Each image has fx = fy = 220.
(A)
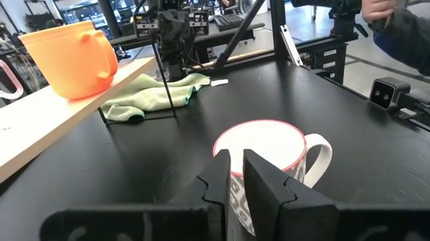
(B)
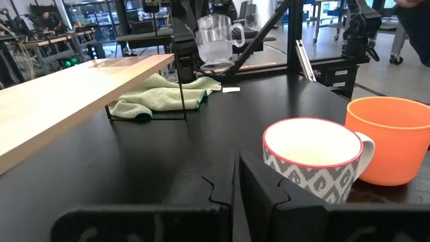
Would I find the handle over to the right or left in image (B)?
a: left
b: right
b: right
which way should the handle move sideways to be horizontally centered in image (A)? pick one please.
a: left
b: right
a: left
